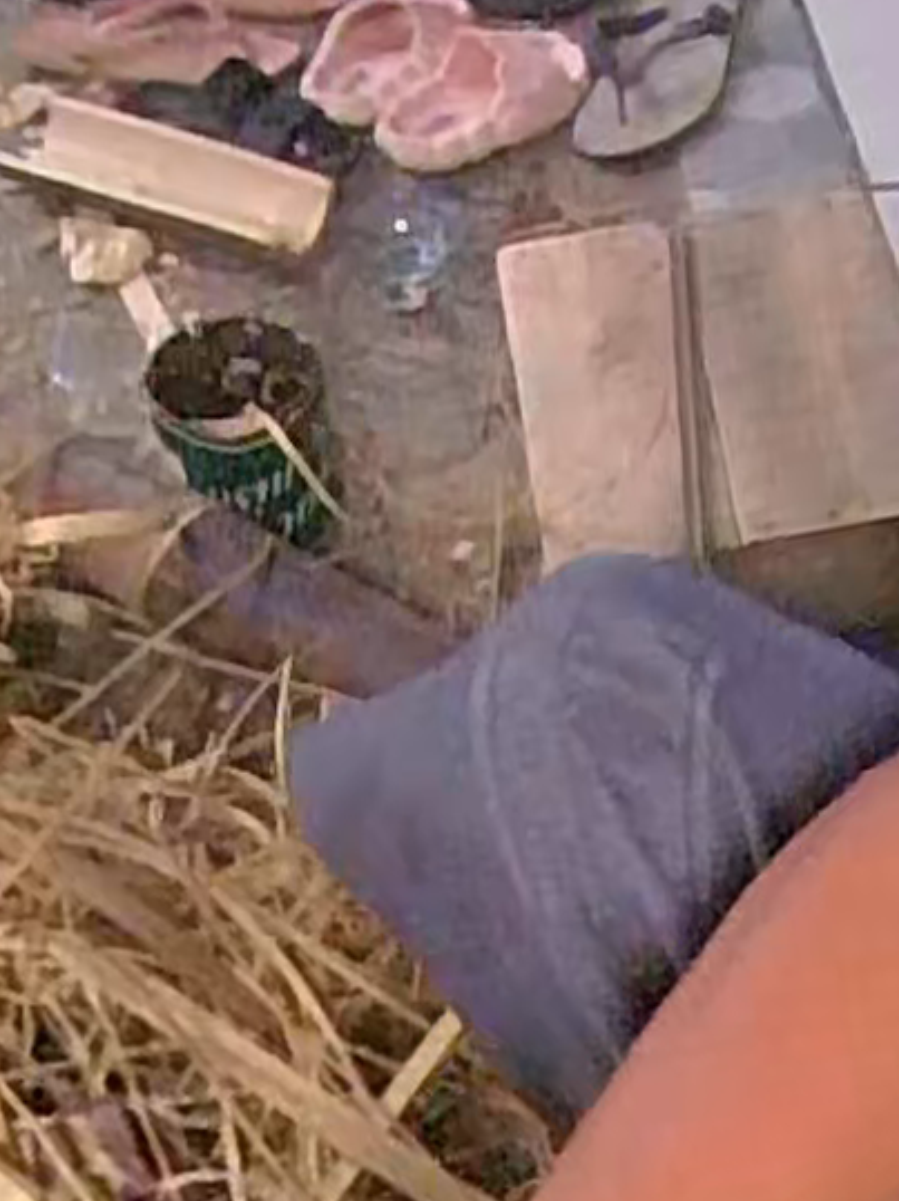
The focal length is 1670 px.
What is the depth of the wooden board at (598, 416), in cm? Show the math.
Edges: (590, 228), (636, 554)
Actual size ≈ 18.9 cm
Size in pixels = √((636 − 590)² + (554 − 228)²) = 329 px
Depth = focal length × actual size / size in pixels = 1670 × 18.9 / 329 = 95.9 cm
